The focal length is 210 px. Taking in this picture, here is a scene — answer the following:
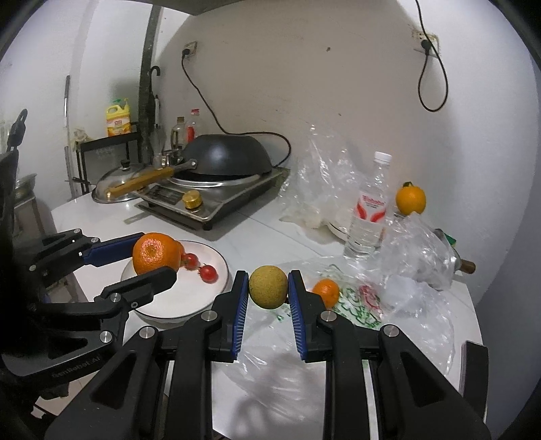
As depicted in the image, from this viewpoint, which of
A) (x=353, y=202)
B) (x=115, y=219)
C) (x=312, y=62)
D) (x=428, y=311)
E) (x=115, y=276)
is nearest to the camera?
(x=428, y=311)

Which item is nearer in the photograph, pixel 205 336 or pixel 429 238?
pixel 205 336

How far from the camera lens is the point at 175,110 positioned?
0.886 meters

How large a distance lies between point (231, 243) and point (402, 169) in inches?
21.88

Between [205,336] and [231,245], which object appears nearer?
[205,336]

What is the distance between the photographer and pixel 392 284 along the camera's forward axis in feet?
0.846

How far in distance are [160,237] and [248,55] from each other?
0.813 m

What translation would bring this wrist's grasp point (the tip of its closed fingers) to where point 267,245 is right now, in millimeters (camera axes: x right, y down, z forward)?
(0, 14, 308)

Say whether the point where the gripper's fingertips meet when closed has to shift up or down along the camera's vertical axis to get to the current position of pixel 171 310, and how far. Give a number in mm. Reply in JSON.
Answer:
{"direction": "down", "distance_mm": 90}

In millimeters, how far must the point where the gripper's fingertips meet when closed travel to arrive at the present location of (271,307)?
20

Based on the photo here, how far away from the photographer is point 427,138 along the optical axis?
46.1cm

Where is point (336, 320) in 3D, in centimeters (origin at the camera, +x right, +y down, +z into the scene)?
(2.8, 4.0, 7.5)

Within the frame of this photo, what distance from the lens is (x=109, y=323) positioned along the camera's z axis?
0.078 m

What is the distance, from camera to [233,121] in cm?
77.0

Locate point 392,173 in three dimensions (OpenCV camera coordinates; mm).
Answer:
(399, -154, 565)

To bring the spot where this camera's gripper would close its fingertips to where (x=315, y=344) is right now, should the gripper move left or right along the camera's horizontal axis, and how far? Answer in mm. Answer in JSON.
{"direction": "right", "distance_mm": 17}

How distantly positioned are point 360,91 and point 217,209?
0.556 metres

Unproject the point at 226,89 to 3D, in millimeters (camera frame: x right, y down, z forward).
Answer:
(-168, -542, 723)

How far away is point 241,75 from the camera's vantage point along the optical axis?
66.9 cm

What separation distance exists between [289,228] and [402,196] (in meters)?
0.336

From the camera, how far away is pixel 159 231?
443mm

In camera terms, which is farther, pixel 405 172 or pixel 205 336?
pixel 405 172

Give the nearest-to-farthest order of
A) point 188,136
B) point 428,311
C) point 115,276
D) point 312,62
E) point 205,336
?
1. point 205,336
2. point 428,311
3. point 115,276
4. point 312,62
5. point 188,136

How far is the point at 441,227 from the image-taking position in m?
0.526

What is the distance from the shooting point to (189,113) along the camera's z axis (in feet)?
2.804

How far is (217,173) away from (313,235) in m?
0.291

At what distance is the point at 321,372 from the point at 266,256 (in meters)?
0.246
